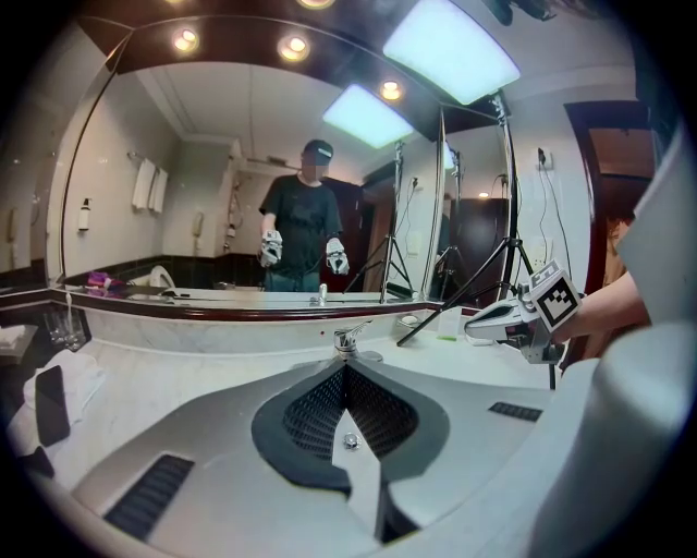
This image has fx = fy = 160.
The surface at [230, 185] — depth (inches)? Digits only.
51
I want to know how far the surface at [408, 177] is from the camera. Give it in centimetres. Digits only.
104
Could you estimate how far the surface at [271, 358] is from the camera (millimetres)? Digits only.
391
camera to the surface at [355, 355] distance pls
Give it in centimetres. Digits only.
37
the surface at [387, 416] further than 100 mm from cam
no
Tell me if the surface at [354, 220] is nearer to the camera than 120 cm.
no
